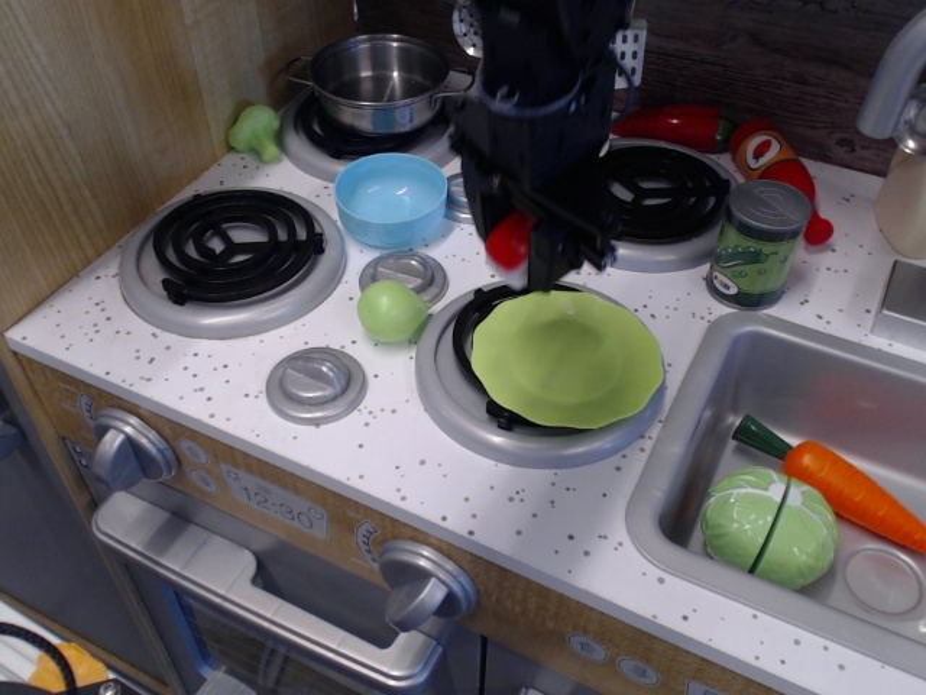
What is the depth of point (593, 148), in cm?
37.1
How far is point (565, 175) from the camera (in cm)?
36.4
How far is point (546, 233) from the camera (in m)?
0.369
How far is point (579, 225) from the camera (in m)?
0.371
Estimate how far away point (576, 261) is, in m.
0.412
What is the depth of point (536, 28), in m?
0.295
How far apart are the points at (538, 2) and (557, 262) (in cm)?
11.5
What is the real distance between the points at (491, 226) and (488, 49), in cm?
11.6
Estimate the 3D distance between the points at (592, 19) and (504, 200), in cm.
12.6
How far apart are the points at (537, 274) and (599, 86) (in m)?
0.091
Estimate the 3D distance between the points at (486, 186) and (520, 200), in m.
0.017
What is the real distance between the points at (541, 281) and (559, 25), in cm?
12.9
